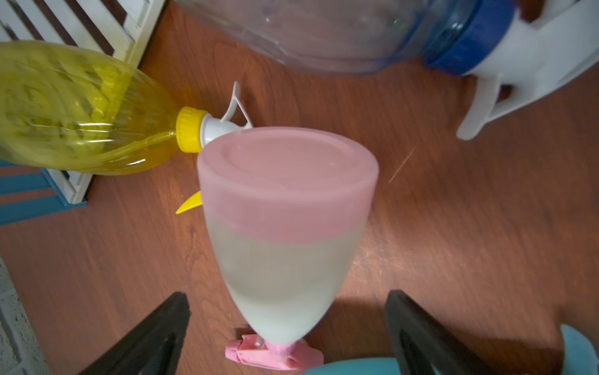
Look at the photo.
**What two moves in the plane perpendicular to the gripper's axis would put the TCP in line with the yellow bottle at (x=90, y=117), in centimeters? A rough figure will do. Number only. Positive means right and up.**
(-13, 6)

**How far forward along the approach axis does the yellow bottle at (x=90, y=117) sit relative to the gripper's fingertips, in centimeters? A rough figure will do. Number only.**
8

